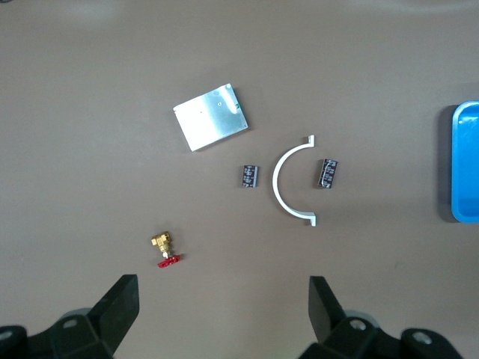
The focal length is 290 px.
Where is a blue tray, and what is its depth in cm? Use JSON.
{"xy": [465, 185], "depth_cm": 65.3}
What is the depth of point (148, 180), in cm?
66.1
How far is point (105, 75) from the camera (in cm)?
63.7
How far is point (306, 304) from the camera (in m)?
0.69
